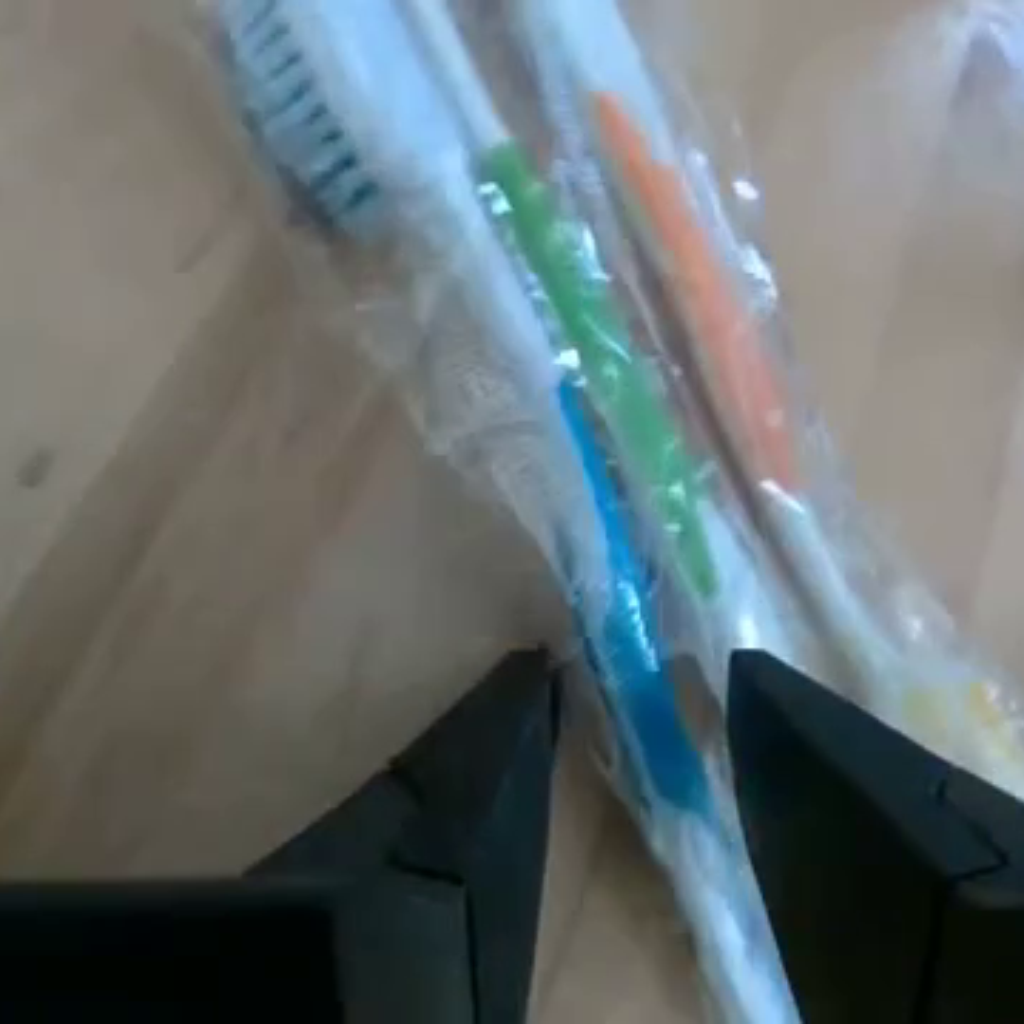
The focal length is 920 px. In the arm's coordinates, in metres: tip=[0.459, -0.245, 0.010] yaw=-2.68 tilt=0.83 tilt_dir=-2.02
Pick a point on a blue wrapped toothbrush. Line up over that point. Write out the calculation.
Blue wrapped toothbrush: pixel (607, 615)
Going straight down, the gripper lands at: (630, 682)
Offset right in the picture ≈ -0.004 m
Offset up in the picture ≈ 0.008 m
Picture right, in the arm's axes = (cos(yaw), sin(yaw)) = (cos(-2.68), sin(-2.68)) = (-0.895, -0.445)
Picture up, in the arm's axes = (-sin(yaw), cos(yaw)) = (0.445, -0.895)
Move = offset right * picture right + offset up * picture up = -0.004 * (-0.895, -0.445) + 0.008 * (0.445, -0.895) = (0.007, -0.005) m
Goal = tip + move = (0.459, -0.245) + (0.007, -0.005) = (0.466, -0.250) m
Distance to move = sqrt(0.007^2 + (-0.005)^2) = 0.009 m
Lined up before the move (within 0.02 m)? 0.009 < 0.02, so yes
